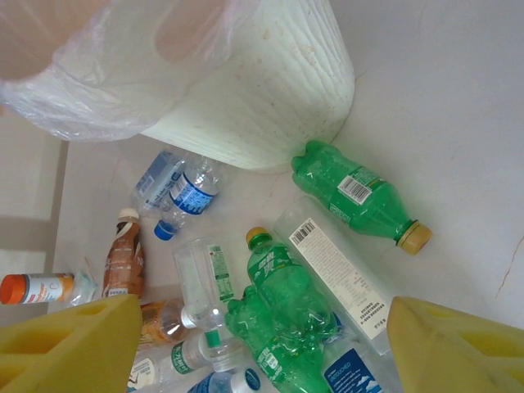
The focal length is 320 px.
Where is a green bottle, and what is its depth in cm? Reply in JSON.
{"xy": [359, 196], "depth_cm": 31.6}
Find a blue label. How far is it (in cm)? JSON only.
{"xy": [191, 200], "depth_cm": 45.1}
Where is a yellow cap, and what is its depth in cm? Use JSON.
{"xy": [417, 235], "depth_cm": 29.6}
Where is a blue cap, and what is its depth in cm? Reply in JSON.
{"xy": [164, 231], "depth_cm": 48.7}
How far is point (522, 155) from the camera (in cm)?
30.1
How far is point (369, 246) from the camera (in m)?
0.36
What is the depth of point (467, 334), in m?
0.07
